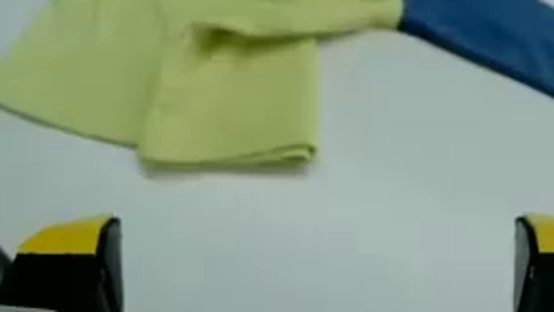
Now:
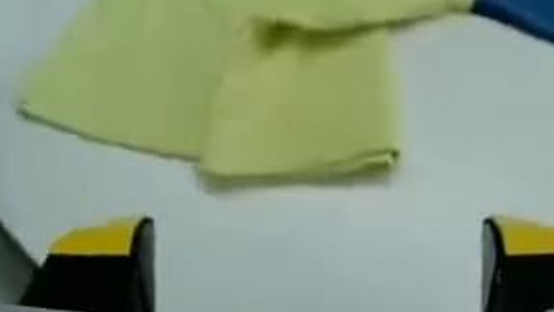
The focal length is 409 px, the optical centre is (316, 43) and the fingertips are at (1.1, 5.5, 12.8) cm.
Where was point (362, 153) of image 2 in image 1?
[282, 147]
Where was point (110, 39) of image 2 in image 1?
[65, 35]
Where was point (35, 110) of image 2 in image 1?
out of view
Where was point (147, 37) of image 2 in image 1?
[99, 35]
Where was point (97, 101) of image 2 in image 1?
[50, 91]
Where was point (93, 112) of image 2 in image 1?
[46, 101]
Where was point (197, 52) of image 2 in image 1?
[142, 51]
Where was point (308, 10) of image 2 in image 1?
[248, 19]
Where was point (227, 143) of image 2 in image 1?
[165, 134]
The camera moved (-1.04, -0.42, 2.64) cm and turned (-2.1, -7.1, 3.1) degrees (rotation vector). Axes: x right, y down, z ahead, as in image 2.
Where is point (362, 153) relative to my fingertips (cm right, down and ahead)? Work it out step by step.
Match in image 1: (282, 147)
Lens distortion: too large to triangulate
Estimated depth ≈ 19.5 cm
Right of the camera ≈ 2.3 cm
Down from the camera ≈ 5.4 cm
From the fingertips = (right, down, depth) − fingertips = (2.3, 5.4, 19.5) − (1.1, 5.5, 12.8) = (1.2, -0.1, 6.7) cm
If I closed now, would that point be between the fingertips? no
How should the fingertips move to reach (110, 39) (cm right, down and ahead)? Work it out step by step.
Match in image 1: (65, 35)
Lens distortion: too large to triangulate
Estimated depth ≈ 28.5 cm
Right of the camera ≈ -15.7 cm
Down from the camera ≈ -0.3 cm
From the fingertips = (right, down, depth) − fingertips = (-15.7, -0.3, 28.5) − (1.1, 5.5, 12.8) = (-16.8, -5.8, 15.7) cm
If I closed now, would that point be between the fingertips? no
